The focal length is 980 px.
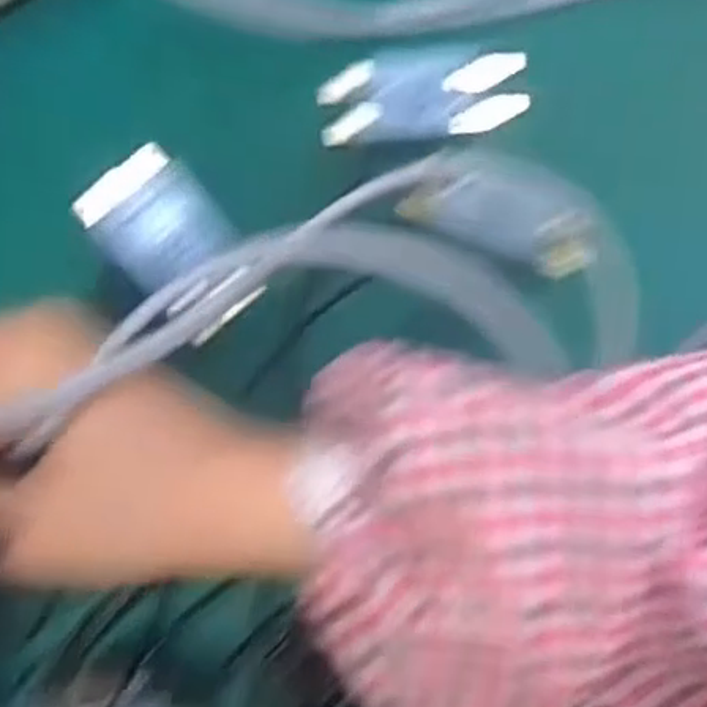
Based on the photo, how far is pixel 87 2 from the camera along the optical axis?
0.444 metres

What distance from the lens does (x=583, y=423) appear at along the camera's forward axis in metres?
0.259

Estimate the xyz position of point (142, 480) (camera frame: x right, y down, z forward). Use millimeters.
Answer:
(-56, 35, 269)

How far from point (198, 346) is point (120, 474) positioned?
0.125 m

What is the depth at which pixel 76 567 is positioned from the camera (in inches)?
10.43

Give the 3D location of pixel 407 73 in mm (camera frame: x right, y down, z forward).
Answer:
(22, -105, 387)

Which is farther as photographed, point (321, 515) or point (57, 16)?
point (57, 16)

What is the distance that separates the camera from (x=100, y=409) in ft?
0.868

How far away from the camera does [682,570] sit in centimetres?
25.6

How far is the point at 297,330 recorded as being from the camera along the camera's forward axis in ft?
1.296

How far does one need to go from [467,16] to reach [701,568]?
10.58 inches

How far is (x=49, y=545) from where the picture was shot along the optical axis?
261mm

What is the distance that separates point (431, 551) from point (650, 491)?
61 millimetres

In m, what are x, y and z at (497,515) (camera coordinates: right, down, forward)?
(0.038, 0.043, 0.254)

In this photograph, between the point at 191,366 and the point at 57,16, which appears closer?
the point at 191,366

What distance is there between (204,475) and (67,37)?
0.258 metres

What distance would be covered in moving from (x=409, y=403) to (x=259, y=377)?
0.134 metres

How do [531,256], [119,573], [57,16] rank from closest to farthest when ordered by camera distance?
[119,573] < [531,256] < [57,16]

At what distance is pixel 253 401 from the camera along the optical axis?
39.4 cm

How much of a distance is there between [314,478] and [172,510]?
0.041m

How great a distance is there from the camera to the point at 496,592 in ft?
0.837

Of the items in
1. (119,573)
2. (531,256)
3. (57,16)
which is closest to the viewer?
(119,573)
